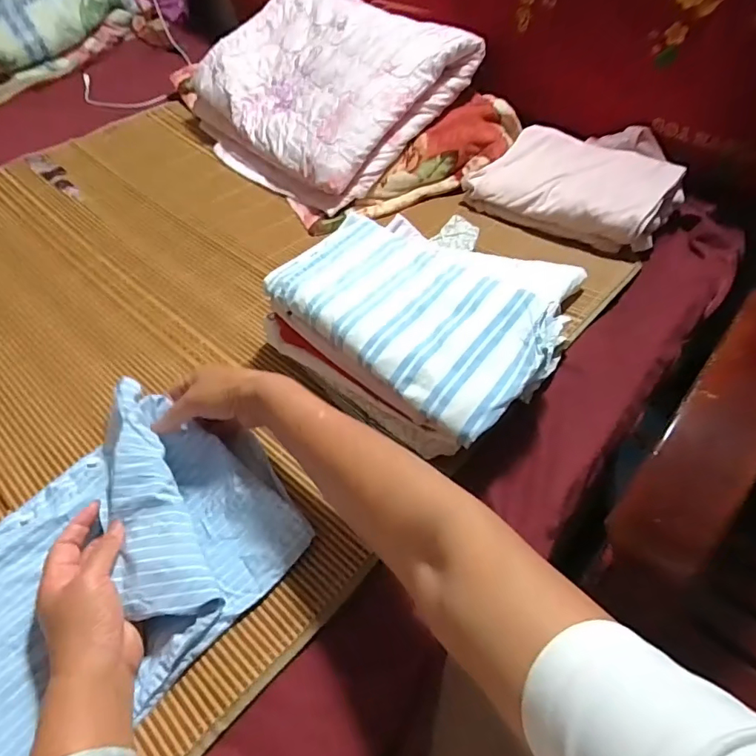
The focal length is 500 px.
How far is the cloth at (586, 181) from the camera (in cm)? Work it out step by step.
Edges: (481, 168), (666, 219)
True size: about 30.8 cm
Apparent size = sqrt((666 - 481)^2 + (219 - 168)^2) = 192 px
Distance from the camera = focal length * true size / apparent size = 500 * 30.8 / 192 = 80.2 cm
